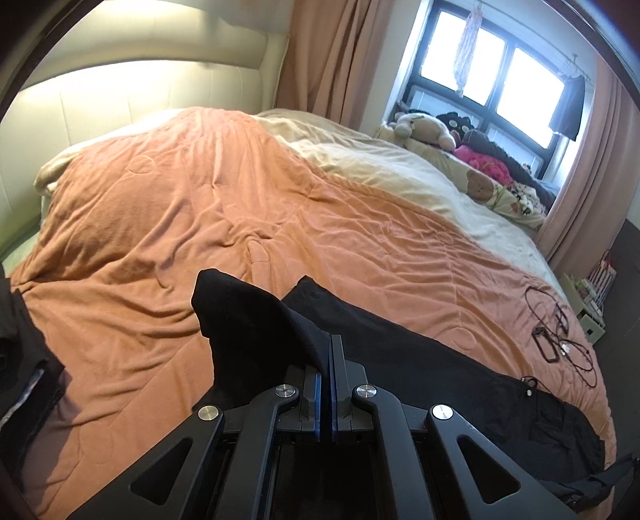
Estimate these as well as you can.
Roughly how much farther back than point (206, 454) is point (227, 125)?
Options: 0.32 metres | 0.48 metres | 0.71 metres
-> 0.48 metres
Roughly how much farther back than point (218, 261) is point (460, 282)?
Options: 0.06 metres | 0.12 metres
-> 0.12 metres
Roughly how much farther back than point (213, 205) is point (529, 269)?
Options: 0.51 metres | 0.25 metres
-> 0.25 metres
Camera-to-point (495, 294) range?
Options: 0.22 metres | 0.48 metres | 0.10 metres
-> 0.48 metres
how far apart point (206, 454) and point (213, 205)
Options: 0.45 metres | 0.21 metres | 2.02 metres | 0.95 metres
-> 0.45 metres
